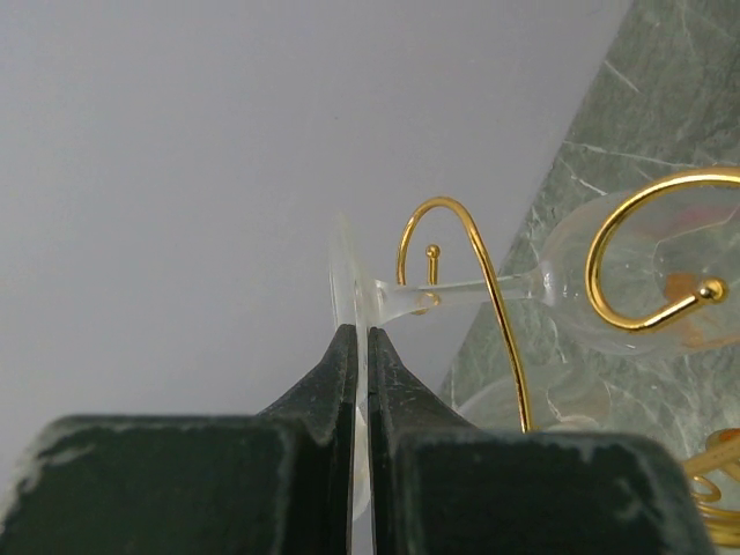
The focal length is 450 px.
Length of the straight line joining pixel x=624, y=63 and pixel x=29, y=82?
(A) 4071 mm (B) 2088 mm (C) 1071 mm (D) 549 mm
(D)
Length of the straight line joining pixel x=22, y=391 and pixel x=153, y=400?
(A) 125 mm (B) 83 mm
(A)
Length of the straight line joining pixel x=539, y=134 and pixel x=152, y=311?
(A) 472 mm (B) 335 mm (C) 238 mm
(A)
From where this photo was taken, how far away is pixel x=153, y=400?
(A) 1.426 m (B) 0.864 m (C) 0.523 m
(C)
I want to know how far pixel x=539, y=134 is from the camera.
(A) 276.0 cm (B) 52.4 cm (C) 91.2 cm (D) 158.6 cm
(B)
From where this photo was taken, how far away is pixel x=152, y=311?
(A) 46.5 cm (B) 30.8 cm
(A)
